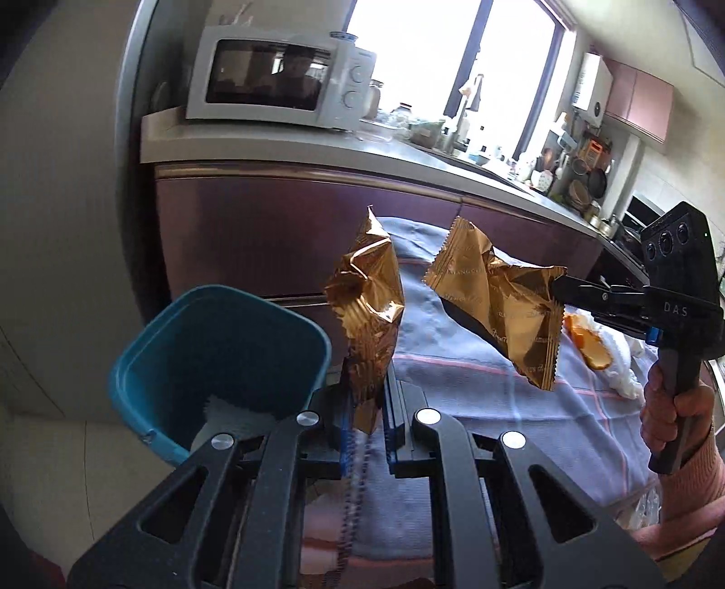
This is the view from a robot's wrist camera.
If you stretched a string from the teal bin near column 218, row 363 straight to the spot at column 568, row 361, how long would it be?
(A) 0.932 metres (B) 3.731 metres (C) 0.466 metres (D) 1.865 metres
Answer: C
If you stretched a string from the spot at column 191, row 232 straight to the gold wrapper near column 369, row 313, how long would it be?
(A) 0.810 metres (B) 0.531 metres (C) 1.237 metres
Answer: B
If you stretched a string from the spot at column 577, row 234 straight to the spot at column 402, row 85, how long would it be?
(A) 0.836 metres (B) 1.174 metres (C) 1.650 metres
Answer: B
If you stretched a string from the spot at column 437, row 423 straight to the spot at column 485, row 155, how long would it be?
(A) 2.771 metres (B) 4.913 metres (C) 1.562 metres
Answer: C
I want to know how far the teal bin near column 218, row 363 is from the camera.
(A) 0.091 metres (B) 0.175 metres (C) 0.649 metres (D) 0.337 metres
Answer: D
